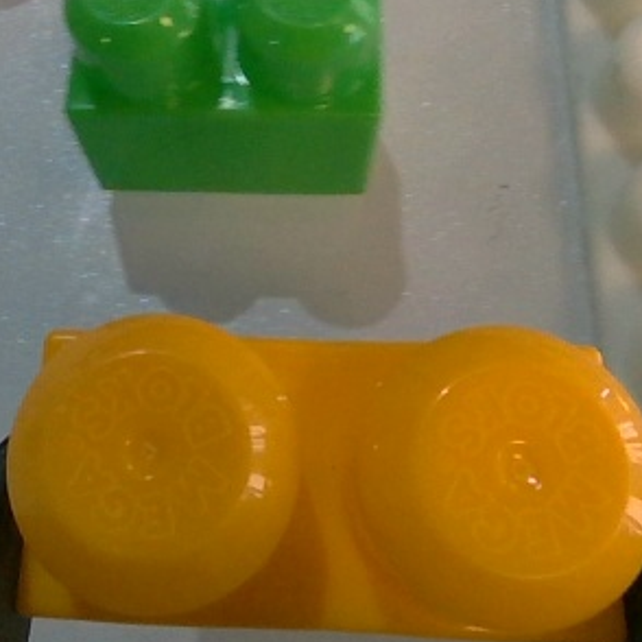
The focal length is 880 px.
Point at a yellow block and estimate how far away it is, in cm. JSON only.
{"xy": [453, 488], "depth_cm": 7.1}
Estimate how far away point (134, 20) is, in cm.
15.6
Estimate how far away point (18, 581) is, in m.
0.09
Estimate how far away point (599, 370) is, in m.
0.08
